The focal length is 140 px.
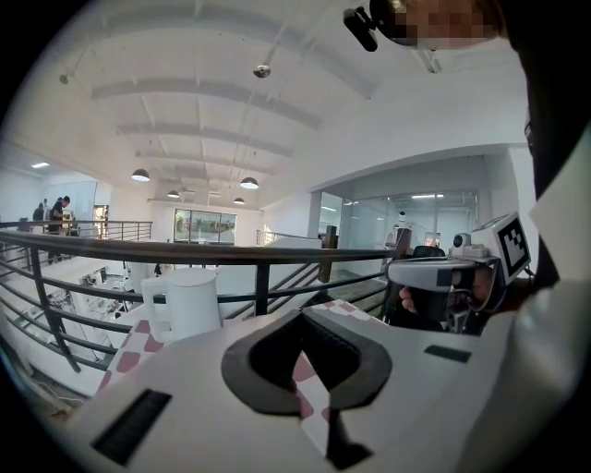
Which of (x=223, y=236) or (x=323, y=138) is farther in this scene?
(x=223, y=236)

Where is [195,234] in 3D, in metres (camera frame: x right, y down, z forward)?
(-4.398, -0.239, 5.175)

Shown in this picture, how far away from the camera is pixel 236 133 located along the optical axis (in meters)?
3.181

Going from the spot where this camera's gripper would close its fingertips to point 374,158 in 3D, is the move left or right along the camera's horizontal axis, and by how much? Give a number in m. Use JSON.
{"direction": "right", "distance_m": 1.077}

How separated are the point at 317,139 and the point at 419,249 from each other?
3.201 metres

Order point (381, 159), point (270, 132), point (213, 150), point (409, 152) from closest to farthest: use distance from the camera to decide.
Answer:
point (409, 152), point (381, 159), point (270, 132), point (213, 150)

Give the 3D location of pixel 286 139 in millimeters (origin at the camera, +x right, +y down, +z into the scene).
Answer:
(-341, -2858, 3499)

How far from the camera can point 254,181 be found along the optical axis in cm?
359.5

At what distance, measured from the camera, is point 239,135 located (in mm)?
3201

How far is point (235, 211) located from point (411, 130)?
6278mm

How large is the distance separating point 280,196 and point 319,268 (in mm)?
3095

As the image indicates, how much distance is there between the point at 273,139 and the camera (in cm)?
346.8

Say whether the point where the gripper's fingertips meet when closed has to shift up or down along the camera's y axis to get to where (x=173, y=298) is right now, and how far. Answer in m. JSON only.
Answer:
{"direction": "down", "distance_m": 0.082}

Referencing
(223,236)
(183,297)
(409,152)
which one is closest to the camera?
(183,297)

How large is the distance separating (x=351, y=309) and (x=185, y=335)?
0.711 metres

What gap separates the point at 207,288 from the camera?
29.6 centimetres

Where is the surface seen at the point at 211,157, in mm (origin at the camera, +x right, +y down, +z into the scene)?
(-3105, -2953, 4123)

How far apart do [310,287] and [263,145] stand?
4.417 meters

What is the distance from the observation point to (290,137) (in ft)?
11.031

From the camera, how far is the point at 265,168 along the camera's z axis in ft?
16.320

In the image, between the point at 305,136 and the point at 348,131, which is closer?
the point at 348,131

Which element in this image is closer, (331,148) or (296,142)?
(331,148)

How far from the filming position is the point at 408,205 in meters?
3.340

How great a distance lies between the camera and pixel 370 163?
1.762m

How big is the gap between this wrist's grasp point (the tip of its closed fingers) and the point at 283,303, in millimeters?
2387

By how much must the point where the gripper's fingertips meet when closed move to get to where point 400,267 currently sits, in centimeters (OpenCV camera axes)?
(10.8, -2.2, 2.8)

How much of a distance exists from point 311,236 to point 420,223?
3.048m
